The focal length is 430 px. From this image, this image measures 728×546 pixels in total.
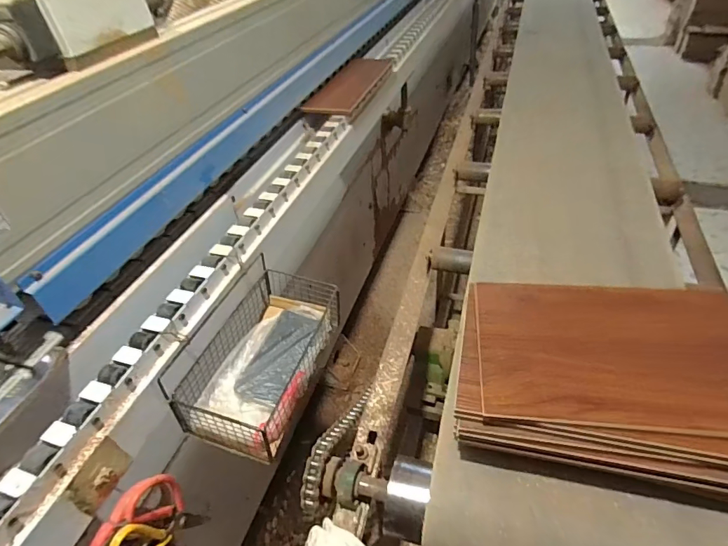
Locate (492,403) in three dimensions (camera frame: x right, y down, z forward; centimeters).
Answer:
(15.9, 16.1, 53.2)

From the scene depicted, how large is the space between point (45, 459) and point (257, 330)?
32.6 centimetres

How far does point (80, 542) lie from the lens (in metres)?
0.463

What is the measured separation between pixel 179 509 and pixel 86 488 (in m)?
0.156

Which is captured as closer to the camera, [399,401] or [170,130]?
[170,130]

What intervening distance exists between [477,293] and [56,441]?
557 mm

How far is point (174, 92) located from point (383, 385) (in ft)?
1.926

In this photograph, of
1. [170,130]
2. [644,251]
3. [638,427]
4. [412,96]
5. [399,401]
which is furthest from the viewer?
[412,96]

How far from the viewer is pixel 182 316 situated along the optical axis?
0.556 meters

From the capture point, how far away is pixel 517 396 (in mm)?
543

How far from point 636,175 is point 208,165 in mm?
1014

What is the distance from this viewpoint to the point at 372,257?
1.791 metres

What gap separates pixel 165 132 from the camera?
62.2 centimetres

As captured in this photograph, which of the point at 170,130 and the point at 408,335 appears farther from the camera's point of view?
the point at 408,335

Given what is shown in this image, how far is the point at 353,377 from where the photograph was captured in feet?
5.048

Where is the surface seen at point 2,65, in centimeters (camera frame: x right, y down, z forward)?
(-49.3, -28.3, 58.9)

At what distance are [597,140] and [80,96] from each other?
4.337 ft

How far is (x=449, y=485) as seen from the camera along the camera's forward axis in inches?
22.61

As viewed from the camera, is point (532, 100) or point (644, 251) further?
point (532, 100)

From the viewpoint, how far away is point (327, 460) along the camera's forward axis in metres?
0.643

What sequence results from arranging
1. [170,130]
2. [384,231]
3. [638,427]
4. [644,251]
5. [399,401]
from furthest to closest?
[384,231]
[399,401]
[644,251]
[170,130]
[638,427]

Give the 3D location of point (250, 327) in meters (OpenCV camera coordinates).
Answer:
(-0.187, 0.090, 0.712)

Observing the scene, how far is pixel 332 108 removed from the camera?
1010 millimetres
